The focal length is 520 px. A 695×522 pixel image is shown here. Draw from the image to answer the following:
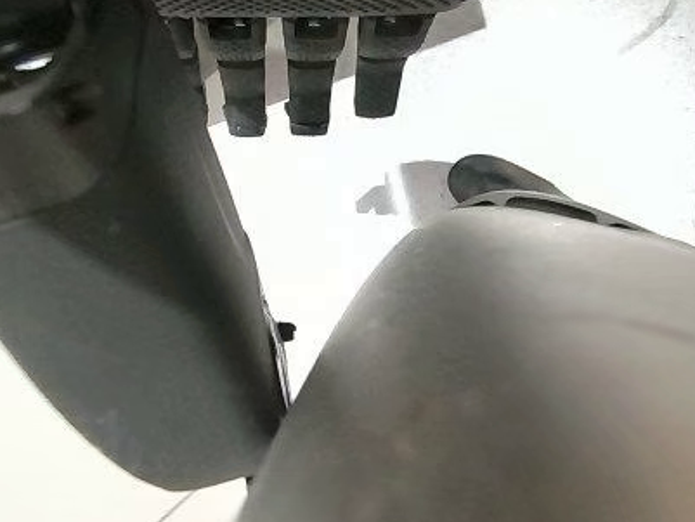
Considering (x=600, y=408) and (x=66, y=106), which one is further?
(x=600, y=408)

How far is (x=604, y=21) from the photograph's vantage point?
0.590 m

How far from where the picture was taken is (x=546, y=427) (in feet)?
0.292

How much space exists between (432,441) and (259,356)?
0.097ft

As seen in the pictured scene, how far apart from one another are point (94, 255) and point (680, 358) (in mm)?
110

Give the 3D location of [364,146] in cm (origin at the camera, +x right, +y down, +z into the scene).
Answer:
(2.0, -14.0, 64.6)

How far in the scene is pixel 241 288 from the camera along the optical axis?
0.244 ft

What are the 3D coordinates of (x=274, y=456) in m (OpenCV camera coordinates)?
(-0.013, 0.033, 0.090)

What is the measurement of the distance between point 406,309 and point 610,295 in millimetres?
50

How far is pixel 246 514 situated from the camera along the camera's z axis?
87 millimetres

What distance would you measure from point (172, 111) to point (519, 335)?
81mm

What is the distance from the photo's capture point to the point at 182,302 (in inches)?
2.57

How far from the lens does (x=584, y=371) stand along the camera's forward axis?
10.3cm

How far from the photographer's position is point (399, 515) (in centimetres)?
7.6

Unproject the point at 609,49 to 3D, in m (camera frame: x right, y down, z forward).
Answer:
(0.272, -0.225, 0.592)

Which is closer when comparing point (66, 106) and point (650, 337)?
point (66, 106)

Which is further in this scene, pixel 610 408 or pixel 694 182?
pixel 694 182

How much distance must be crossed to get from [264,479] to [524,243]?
85mm

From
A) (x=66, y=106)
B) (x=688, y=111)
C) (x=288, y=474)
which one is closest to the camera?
(x=66, y=106)

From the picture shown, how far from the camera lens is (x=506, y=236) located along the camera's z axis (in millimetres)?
143

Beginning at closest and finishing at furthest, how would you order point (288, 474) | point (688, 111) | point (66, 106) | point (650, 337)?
point (66, 106), point (288, 474), point (650, 337), point (688, 111)

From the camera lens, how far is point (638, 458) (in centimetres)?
8.8

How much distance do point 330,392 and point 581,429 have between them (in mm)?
40
